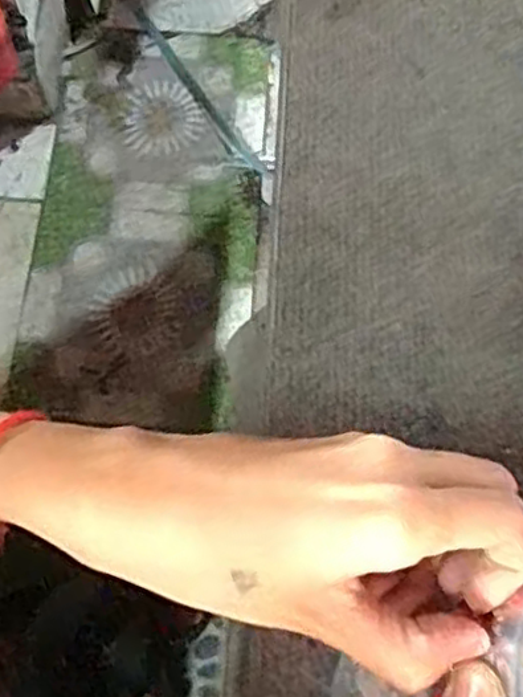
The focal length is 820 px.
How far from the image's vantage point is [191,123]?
148.5cm

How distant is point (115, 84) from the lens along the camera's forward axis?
1537 millimetres

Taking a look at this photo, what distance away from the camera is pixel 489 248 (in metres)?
0.364

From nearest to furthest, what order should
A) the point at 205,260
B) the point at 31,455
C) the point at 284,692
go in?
1. the point at 31,455
2. the point at 284,692
3. the point at 205,260

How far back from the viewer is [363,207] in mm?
369

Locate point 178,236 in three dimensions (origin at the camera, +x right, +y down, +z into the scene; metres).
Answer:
(-0.149, -0.201, 1.443)

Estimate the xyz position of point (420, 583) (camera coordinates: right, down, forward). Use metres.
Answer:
(0.051, 0.075, 0.274)

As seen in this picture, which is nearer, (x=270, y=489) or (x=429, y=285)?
(x=270, y=489)

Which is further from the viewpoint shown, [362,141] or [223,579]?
[362,141]

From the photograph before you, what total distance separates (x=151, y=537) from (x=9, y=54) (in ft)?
4.080

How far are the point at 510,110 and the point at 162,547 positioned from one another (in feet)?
0.872

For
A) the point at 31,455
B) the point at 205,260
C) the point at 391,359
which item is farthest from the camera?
the point at 205,260

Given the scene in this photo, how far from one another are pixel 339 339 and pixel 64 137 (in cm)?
130.2

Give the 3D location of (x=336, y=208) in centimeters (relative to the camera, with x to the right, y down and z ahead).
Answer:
(3.4, -6.4, 36.8)

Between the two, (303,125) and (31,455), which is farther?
(303,125)

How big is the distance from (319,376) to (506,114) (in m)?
0.159

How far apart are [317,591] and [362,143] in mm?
218

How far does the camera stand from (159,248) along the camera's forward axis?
56.68 inches

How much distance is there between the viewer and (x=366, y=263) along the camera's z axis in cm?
36.1

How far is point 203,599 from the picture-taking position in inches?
9.65

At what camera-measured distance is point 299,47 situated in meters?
0.395

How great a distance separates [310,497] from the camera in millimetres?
236

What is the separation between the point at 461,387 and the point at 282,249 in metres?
0.097
